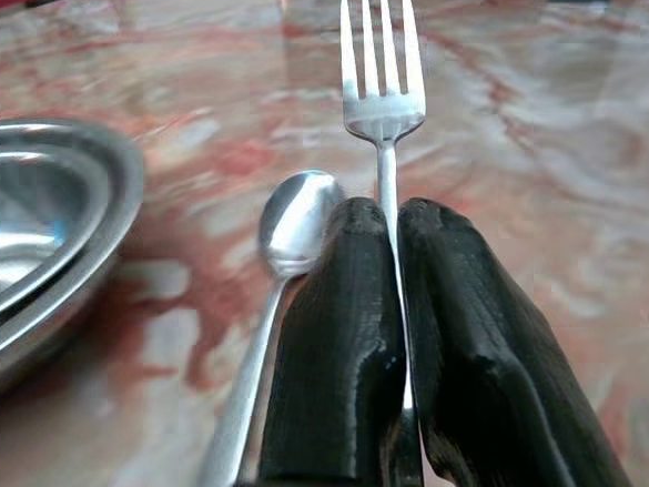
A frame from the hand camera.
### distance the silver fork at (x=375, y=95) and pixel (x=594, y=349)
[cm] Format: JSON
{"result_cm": 11.1}

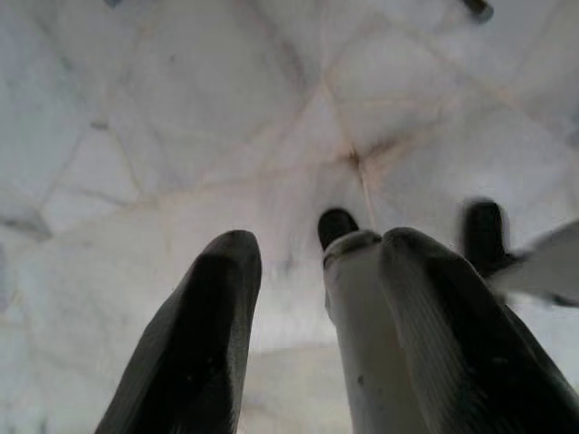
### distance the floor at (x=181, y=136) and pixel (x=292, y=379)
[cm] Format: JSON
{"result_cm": 48.2}

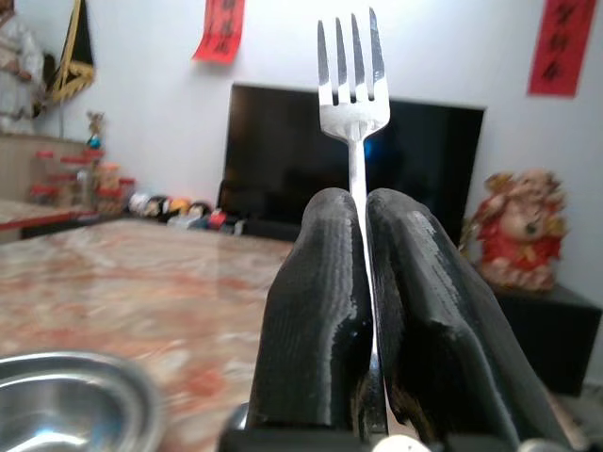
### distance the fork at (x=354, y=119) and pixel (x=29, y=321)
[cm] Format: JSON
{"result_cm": 47.1}

